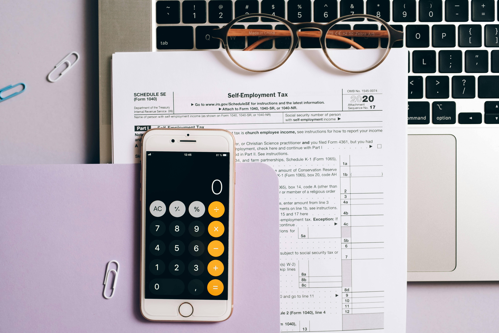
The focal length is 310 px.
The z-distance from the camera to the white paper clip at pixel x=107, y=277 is 0.21 m.
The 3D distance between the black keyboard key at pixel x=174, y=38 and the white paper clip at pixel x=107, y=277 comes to 0.18 m.
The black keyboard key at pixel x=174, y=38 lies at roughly 0.23 m from the camera.
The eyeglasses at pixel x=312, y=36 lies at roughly 0.23 m from the camera.
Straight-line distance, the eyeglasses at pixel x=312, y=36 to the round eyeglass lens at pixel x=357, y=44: 0.04 m.
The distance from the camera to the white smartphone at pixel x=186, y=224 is 0.21 m.
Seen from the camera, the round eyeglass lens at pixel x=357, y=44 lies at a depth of 0.23 m.
